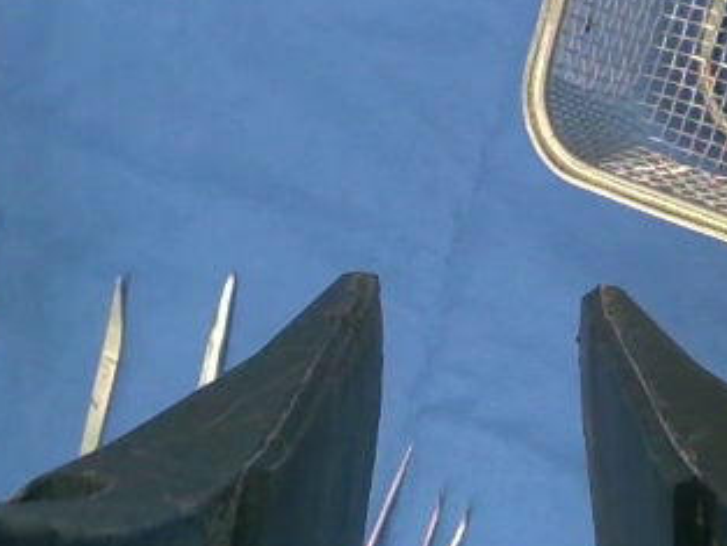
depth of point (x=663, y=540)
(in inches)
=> About 2.9 in from the camera.
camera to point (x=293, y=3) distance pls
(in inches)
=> 16.0 in.
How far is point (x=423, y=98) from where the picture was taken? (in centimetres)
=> Approximately 37.1 cm.
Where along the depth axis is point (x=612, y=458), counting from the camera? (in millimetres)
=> Approximately 103 mm.
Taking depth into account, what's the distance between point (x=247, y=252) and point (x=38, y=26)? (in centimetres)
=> Roughly 17.8 cm in a straight line.
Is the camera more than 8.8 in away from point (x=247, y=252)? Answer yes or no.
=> yes
